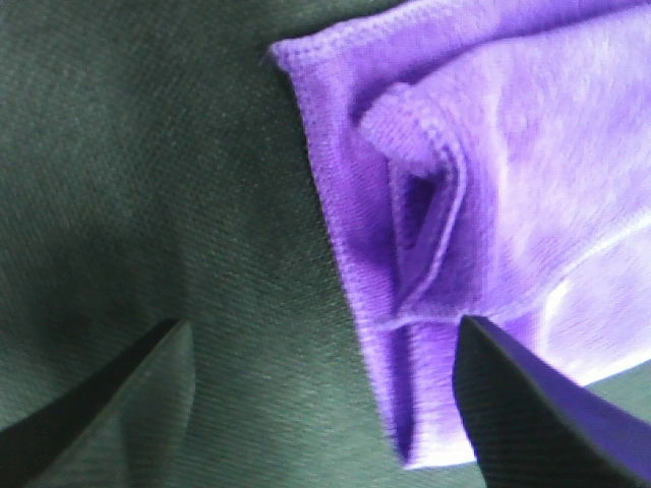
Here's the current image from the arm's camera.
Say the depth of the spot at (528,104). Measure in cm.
Approximately 14.2cm.
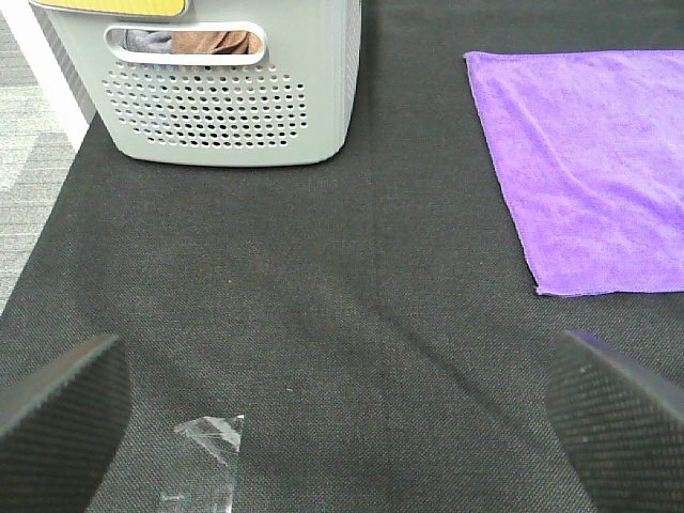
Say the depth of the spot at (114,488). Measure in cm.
Approximately 33.2cm.
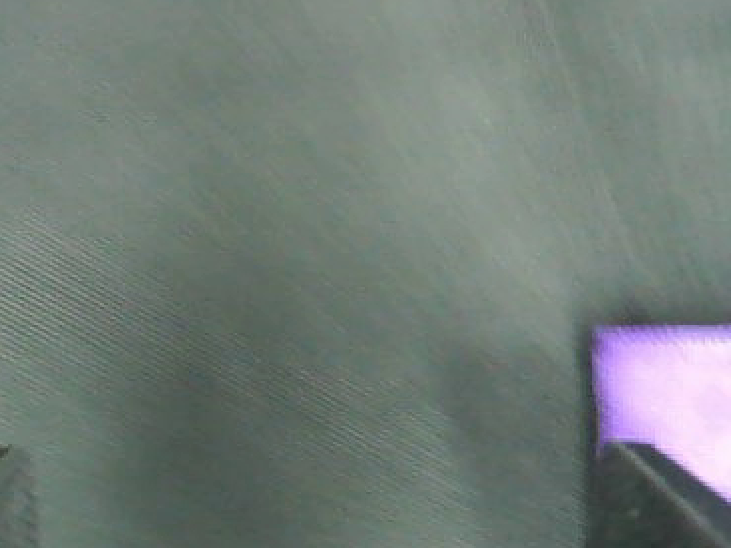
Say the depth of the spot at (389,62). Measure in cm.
Approximately 34.4cm.
